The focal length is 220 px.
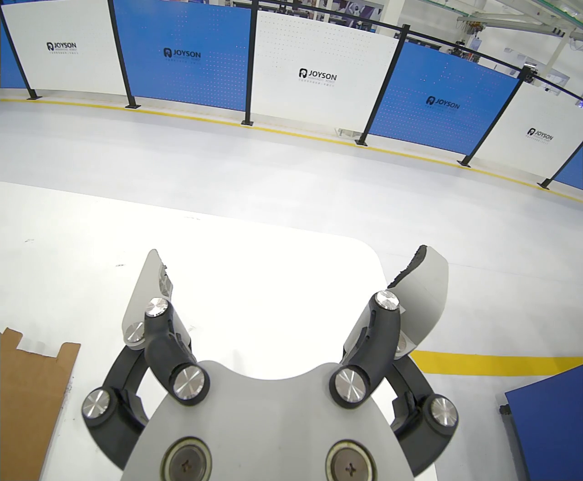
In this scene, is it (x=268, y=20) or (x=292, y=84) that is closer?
(x=268, y=20)

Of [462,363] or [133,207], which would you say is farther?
[462,363]

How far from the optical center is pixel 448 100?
215.7 cm

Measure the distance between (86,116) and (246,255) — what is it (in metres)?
2.972

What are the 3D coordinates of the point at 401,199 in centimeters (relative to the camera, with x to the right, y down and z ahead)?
(107.2, -32.5, 183.2)

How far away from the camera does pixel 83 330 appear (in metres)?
0.267

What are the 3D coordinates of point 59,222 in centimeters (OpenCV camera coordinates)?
(-38.1, -2.9, 38.1)

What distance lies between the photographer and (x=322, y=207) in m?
1.601

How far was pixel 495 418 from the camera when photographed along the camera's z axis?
0.847 meters

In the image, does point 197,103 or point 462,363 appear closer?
point 462,363

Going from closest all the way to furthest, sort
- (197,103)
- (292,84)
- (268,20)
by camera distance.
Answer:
1. (268,20)
2. (292,84)
3. (197,103)

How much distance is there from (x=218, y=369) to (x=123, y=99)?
3427 mm

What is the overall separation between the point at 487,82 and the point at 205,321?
332.5 cm

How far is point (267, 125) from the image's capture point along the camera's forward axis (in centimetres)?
248.0

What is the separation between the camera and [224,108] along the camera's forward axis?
7.905 ft

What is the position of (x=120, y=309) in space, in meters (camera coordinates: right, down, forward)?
(-0.205, 0.094, 0.291)

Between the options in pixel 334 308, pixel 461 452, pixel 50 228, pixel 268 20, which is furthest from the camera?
pixel 268 20

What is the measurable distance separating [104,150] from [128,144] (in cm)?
19.5

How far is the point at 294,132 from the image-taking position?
2493 mm

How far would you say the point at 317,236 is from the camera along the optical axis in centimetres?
42.9

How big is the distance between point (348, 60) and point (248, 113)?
3.730ft

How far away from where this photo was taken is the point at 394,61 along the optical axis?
1.969 metres

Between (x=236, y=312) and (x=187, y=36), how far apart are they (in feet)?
8.935
